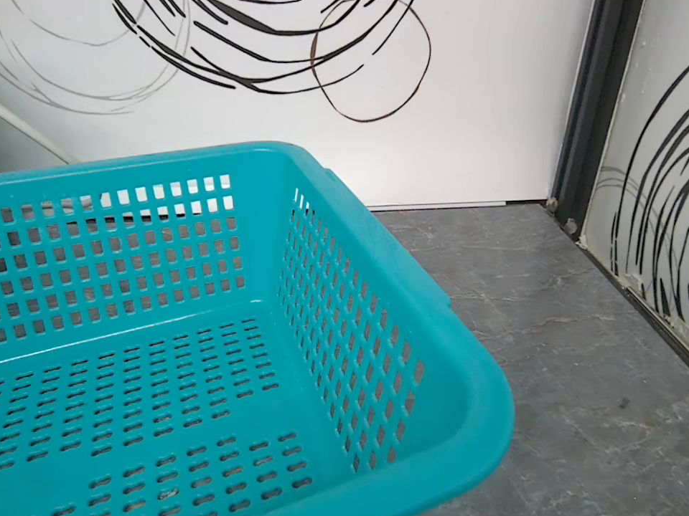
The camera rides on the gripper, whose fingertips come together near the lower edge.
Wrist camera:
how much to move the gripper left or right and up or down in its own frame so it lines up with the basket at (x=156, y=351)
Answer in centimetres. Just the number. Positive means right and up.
[-12.7, -11.3]
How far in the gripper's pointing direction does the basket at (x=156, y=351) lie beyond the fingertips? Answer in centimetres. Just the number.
18.4
